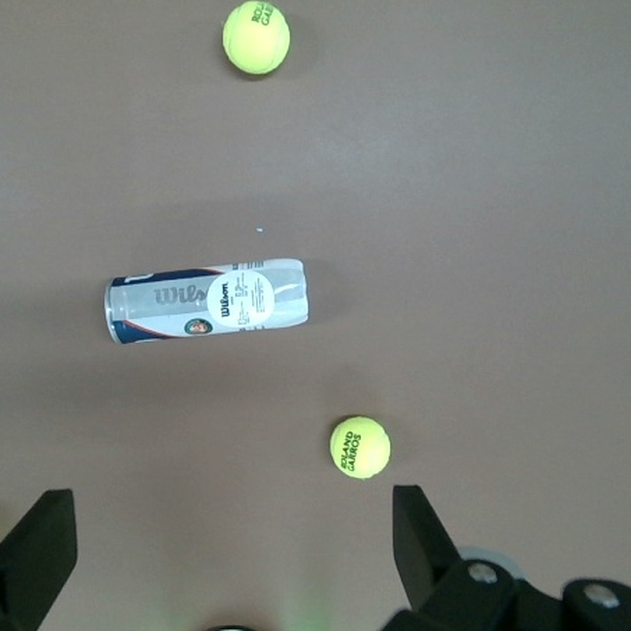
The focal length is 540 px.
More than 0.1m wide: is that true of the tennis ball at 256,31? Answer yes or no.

No.

